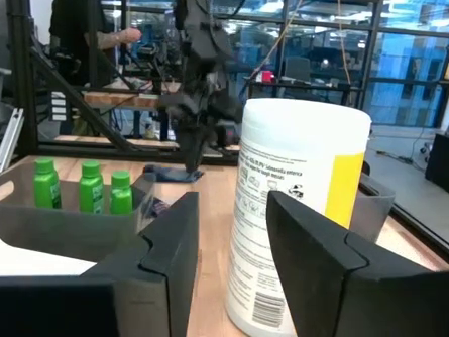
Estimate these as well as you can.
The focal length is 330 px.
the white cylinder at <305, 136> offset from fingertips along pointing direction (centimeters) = 13.6
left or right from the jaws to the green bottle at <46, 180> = left
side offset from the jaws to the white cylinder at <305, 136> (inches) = 2.4 to the right
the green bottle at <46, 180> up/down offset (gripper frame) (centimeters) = 12.6 down
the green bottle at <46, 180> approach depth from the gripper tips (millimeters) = 290
